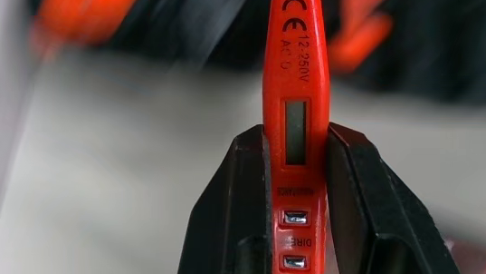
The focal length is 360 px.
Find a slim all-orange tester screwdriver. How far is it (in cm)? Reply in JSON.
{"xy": [295, 87], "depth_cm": 8.7}
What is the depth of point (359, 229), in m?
0.064
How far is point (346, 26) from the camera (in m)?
0.161
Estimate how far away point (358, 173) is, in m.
0.072
